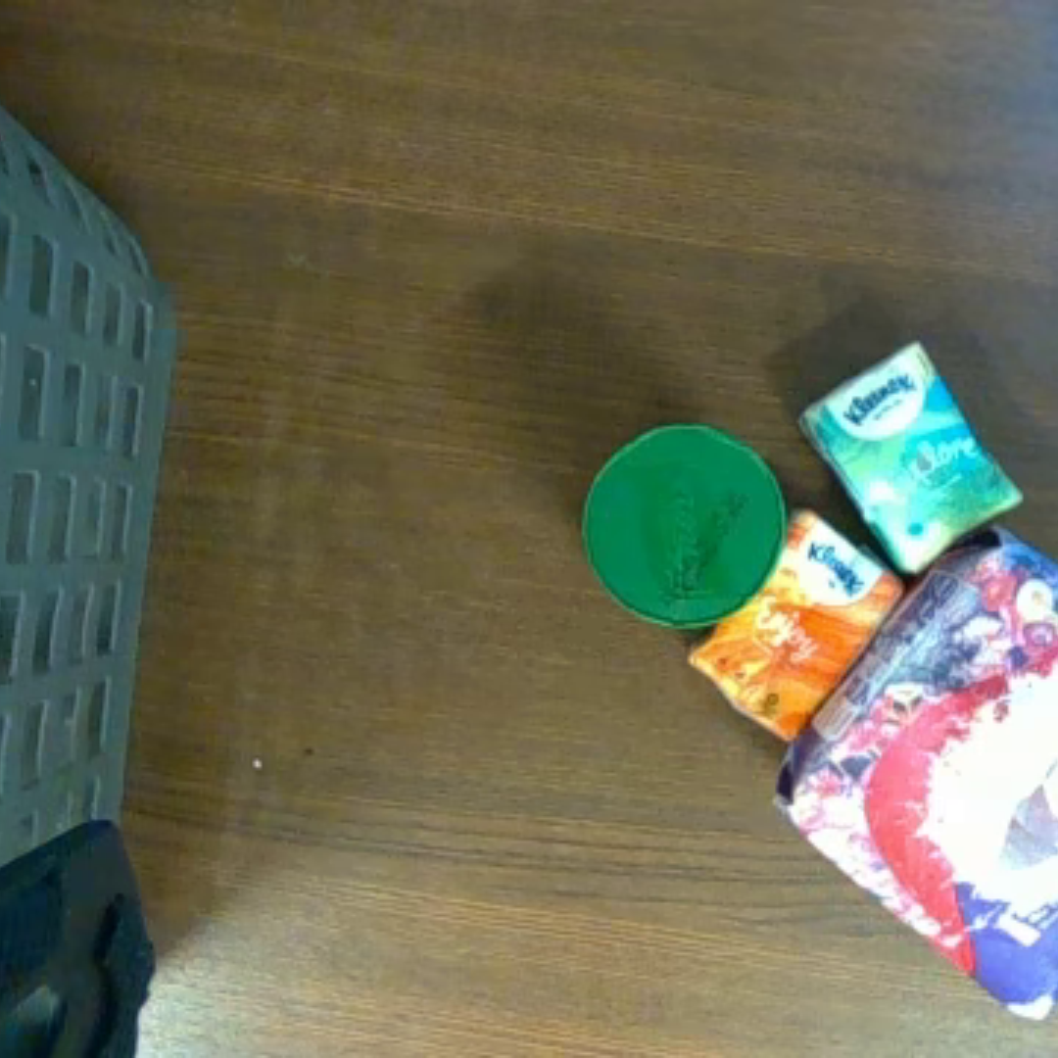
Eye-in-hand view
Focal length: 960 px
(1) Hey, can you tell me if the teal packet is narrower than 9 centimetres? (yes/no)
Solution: yes
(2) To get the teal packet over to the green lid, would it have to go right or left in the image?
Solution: left
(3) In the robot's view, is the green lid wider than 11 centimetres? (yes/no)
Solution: no
